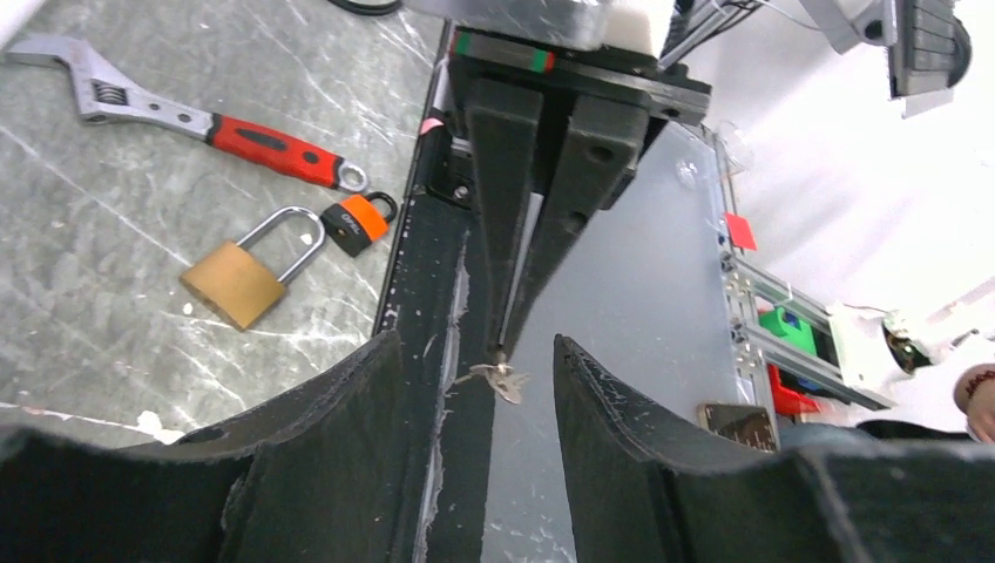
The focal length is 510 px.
[request] Which half of the picture (right or left) would you mask so that the brass padlock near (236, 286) stays visible?
A. right
B. left
[reply] A.
[request] In a left-to-right mirrored copy of this picture, which half holds the brass padlock: left or right?
A. left
B. right
[reply] B.
